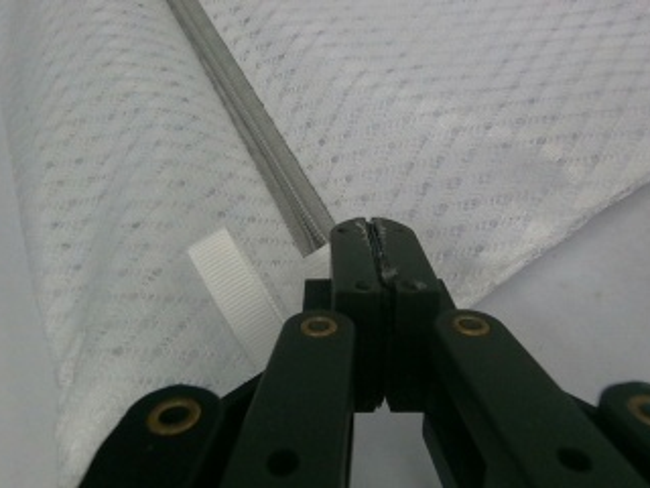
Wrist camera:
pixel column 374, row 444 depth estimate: 9.8 centimeters.
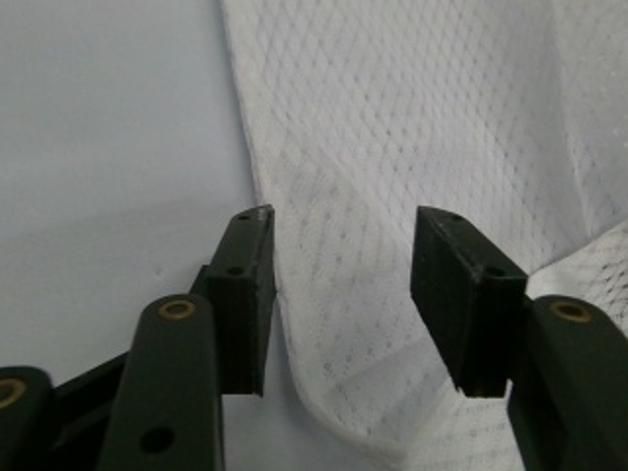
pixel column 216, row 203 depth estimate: 12.3 centimeters.
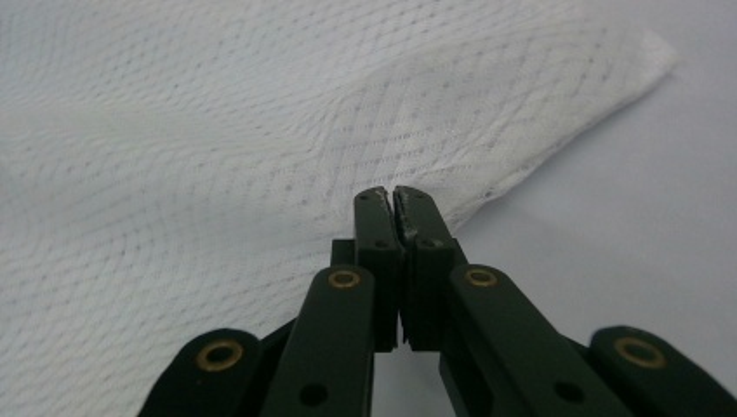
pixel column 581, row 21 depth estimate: 13.2 centimeters.
